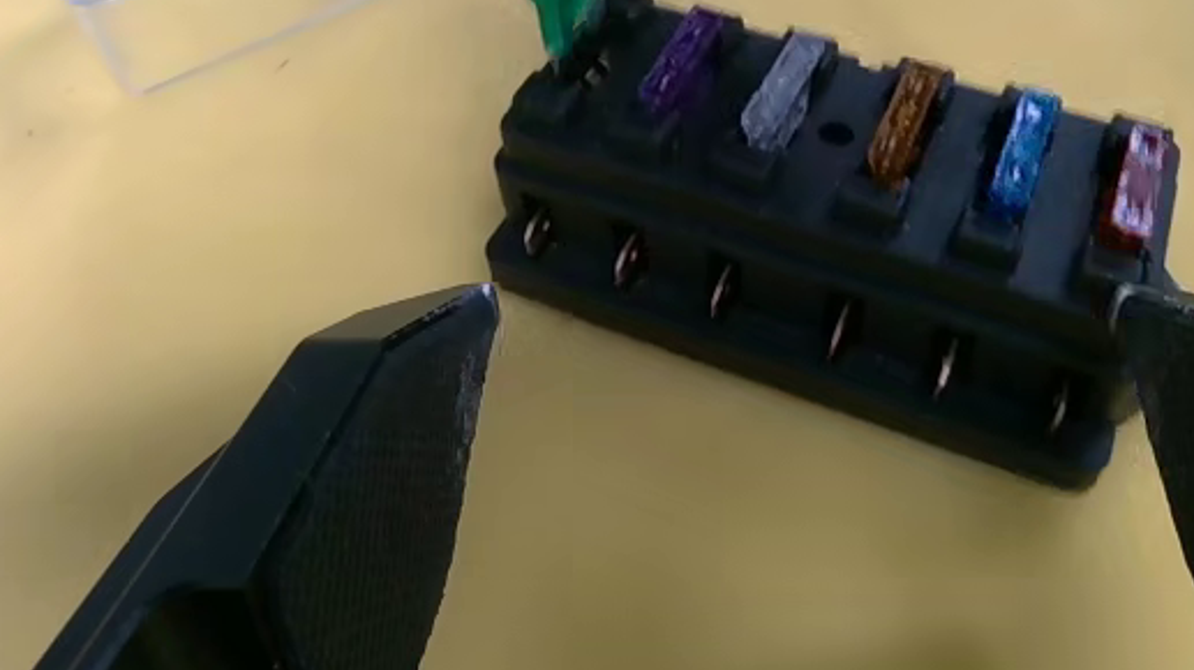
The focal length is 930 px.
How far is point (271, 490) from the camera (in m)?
0.062
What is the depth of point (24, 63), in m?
0.178
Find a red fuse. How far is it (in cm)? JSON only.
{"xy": [1128, 216], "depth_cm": 11.8}
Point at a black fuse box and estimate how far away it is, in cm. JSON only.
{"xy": [887, 303], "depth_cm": 12.3}
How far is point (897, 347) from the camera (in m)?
0.130
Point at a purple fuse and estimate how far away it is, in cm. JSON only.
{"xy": [677, 82], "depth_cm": 13.2}
